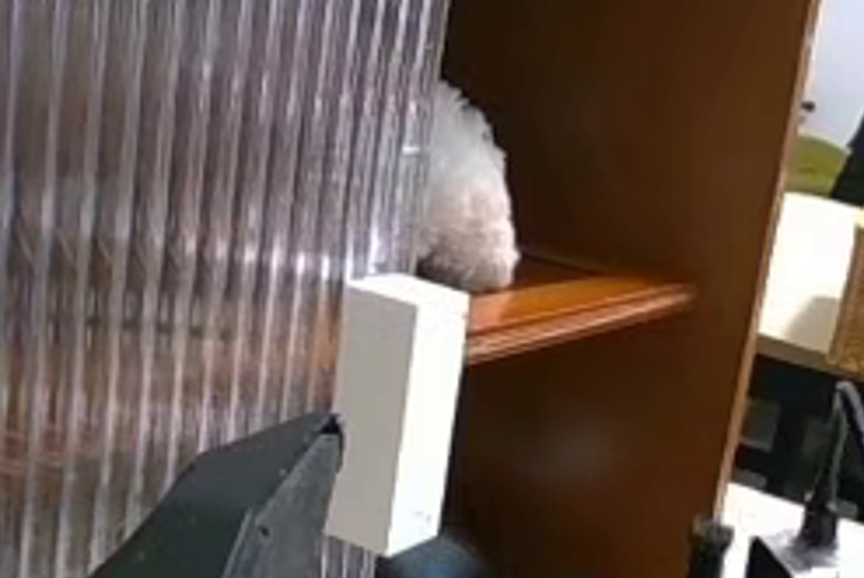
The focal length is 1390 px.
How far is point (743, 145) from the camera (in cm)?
49.1
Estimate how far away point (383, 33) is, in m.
0.302
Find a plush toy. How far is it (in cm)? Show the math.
Position in the image: (470, 239)
Edges: (468, 103), (468, 289)
Size in pixels = 289 − 103 = 186 px
True size ≈ 5.6 cm
Depth = focal length × true size ÷ size in pixels = 1390 × 5.6 ÷ 186 = 41.8 cm
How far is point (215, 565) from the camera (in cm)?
8.2
